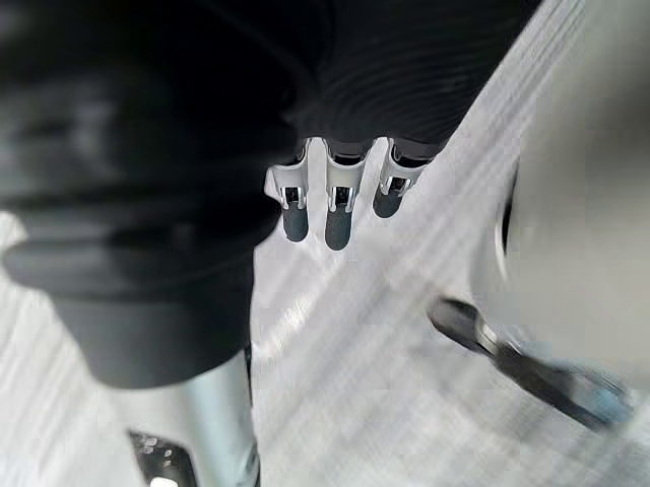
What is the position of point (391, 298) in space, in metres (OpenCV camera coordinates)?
(0.136, 0.080, 0.547)

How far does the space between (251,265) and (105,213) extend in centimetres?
2.8

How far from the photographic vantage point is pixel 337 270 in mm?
589

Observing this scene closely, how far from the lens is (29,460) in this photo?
91.8cm

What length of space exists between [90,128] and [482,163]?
1.920ft

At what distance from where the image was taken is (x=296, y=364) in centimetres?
60.1

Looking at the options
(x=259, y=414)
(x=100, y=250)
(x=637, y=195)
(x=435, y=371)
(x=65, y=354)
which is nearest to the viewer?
(x=100, y=250)

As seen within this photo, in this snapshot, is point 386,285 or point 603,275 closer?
point 603,275

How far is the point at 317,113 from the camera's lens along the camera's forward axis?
0.064 metres

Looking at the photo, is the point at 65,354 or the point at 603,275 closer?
the point at 603,275

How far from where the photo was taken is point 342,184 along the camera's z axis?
14.6 centimetres

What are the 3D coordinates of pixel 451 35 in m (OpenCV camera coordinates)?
(0.022, -0.036, 0.050)

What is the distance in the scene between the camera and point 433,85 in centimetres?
6.1

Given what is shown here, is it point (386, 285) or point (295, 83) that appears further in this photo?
point (386, 285)

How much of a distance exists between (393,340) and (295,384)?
212 millimetres

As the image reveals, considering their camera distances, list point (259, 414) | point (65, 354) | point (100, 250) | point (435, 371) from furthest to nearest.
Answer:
point (65, 354), point (259, 414), point (435, 371), point (100, 250)

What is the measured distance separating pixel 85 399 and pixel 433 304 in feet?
3.064

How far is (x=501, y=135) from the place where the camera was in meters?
0.509

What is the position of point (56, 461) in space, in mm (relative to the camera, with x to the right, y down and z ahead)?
(-739, 592, 858)

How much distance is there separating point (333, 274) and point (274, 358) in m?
0.210

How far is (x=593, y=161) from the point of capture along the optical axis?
15.4cm

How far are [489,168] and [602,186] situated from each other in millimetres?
405

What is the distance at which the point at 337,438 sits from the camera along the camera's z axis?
21.90 inches
